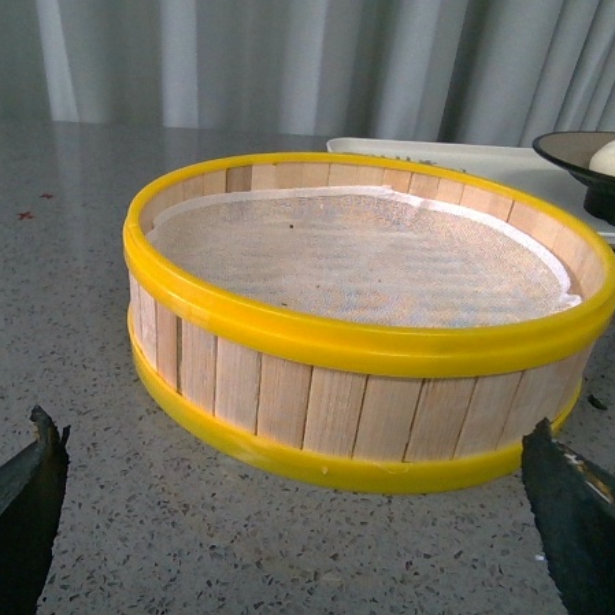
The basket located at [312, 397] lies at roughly 7.2 inches from the camera.
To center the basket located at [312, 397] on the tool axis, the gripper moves 0.6 inches right and 1.6 inches down.
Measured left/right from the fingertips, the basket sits 0.6 inches right.
